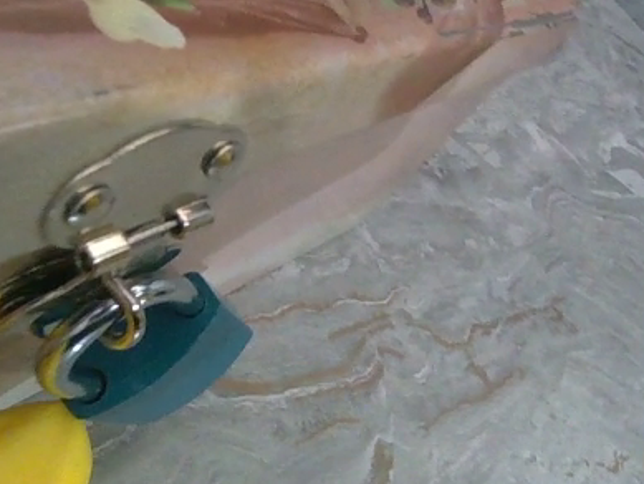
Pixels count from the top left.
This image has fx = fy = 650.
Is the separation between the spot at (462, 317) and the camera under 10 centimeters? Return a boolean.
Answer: false
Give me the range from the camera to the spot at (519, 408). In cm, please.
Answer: ~18.6 centimeters
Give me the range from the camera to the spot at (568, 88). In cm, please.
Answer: ~34.1 centimeters
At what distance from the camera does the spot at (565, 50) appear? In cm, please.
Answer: ~37.3 centimeters
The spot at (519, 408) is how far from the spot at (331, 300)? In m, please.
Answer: ~0.064 meters
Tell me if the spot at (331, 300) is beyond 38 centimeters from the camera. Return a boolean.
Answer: false
